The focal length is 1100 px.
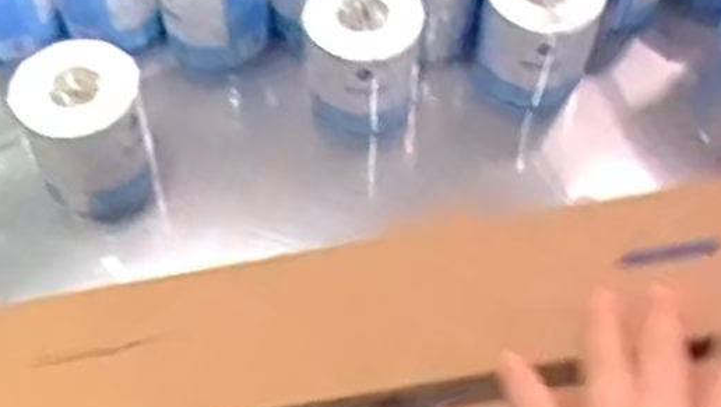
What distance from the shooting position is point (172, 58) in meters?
1.075

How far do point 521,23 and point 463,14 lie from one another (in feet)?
0.245

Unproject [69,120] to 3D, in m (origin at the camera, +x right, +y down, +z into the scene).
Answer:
(-0.233, -0.066, 0.876)

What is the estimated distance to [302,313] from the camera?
51.2cm

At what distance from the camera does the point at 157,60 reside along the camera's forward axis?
1.077 metres

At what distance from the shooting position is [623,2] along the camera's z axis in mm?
1078

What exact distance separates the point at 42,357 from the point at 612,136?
2.828 ft

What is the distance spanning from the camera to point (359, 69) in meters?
0.937

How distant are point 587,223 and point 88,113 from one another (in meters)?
0.467

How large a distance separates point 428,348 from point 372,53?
45.0 centimetres

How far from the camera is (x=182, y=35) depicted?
1.023 meters

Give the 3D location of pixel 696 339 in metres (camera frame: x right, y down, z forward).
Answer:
(0.142, 0.057, 0.470)

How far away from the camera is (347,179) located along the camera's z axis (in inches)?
45.55

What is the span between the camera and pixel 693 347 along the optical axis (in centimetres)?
46.7

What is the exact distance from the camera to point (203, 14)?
99.5cm

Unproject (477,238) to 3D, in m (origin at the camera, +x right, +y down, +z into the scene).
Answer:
(0.059, 0.017, 0.555)
